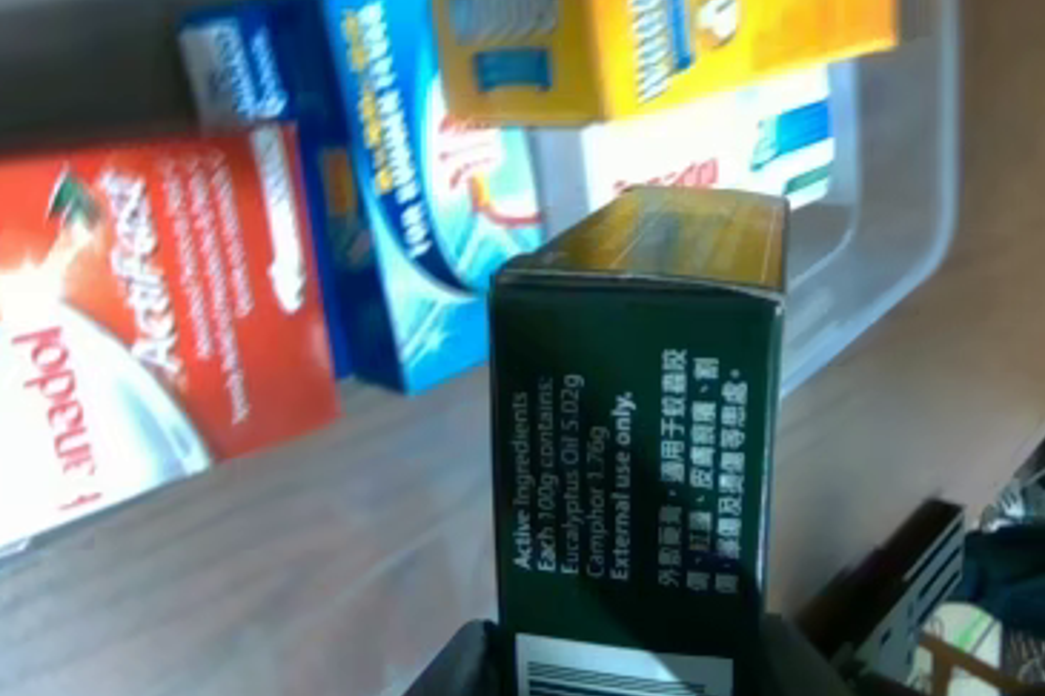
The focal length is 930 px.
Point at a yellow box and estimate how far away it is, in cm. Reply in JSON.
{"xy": [602, 27], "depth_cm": 20.0}
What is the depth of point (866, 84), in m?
0.32
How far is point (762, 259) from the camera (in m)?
0.08
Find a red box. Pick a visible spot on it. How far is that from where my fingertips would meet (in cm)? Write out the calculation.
Where the fingertips would meet: at (596, 663), depth ≈ 9.5 cm
Red box: at (73, 305), depth ≈ 17.3 cm
Ahead = object depth - fingertip depth = 17.3 - 9.5 = 7.8 cm
Right of the fingertips ≈ -9.9 cm
Down from the fingertips ≈ -3.9 cm
Distance = √(ahead² + right² + down²) = √(7.8² + (-9.9)² + (-3.9)²) = 13.2 cm
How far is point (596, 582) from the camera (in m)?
0.08
